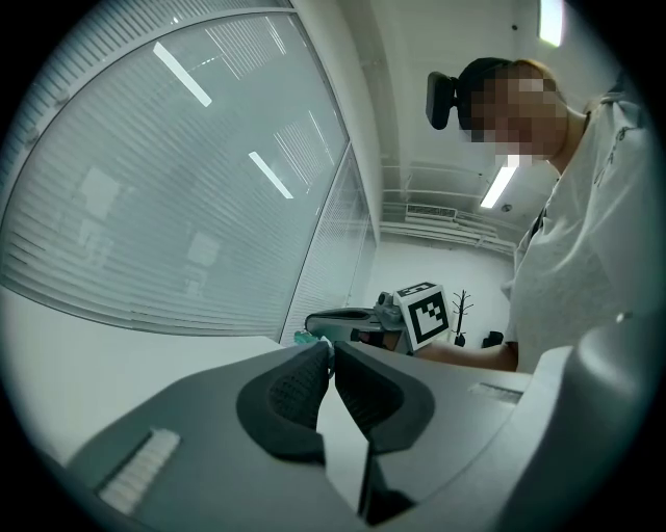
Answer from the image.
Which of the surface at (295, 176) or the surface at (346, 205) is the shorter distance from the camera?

the surface at (295, 176)

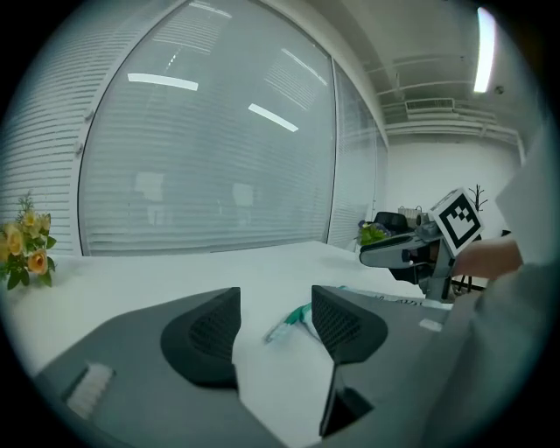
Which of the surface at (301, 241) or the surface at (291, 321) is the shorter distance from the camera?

the surface at (291, 321)

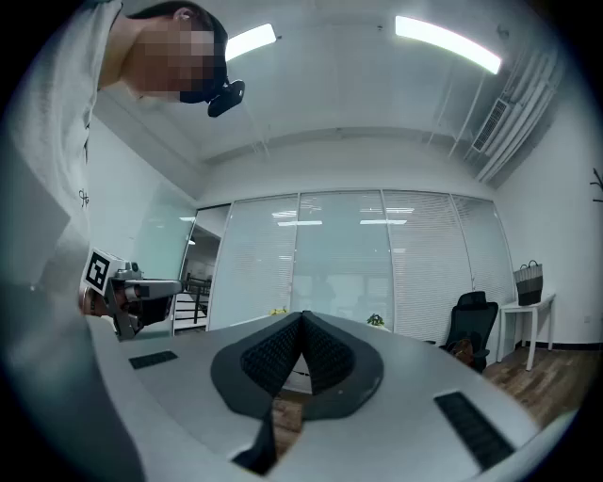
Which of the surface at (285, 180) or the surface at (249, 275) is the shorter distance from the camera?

the surface at (249, 275)

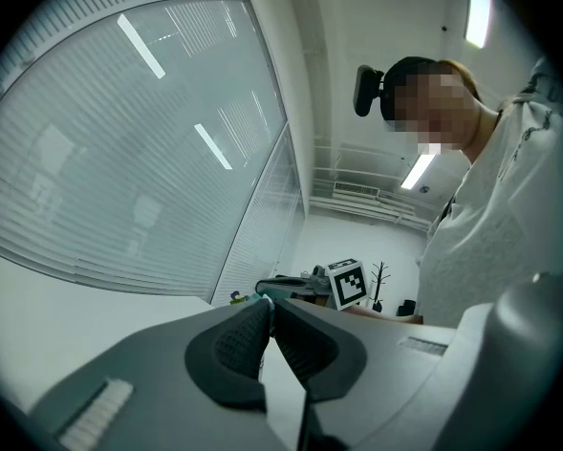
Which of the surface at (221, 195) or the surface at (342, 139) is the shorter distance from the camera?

the surface at (221, 195)

